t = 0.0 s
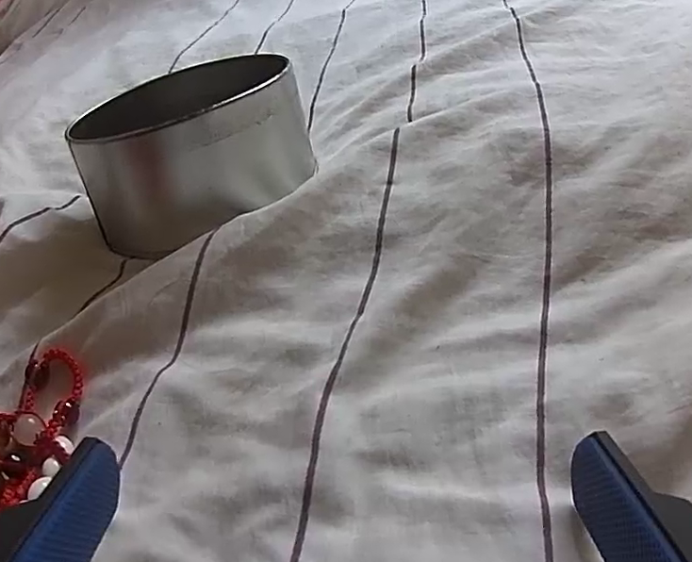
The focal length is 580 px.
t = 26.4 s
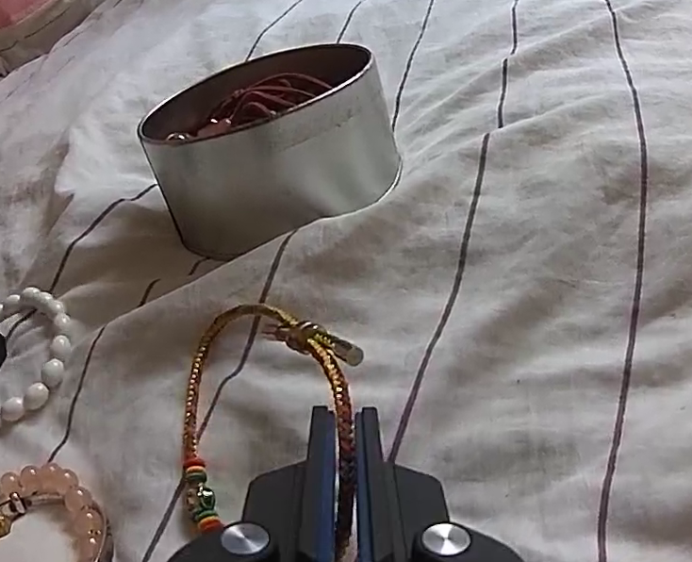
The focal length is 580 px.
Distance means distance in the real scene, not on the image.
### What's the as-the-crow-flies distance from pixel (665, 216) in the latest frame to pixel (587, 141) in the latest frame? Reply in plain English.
It's about 3.9 centimeters.

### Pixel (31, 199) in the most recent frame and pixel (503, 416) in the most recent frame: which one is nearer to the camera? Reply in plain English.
Pixel (503, 416) in the most recent frame is nearer.

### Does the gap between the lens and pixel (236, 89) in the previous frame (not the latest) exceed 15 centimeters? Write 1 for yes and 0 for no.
1

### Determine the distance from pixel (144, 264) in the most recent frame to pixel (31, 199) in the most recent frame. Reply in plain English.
Estimated: 10.4 centimeters.

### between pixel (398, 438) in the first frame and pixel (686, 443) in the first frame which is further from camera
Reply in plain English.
Pixel (398, 438) in the first frame is farther.

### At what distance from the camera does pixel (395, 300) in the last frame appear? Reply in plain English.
I'd say 16.8 centimeters.

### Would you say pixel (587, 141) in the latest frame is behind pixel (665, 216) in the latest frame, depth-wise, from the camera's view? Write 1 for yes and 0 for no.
1

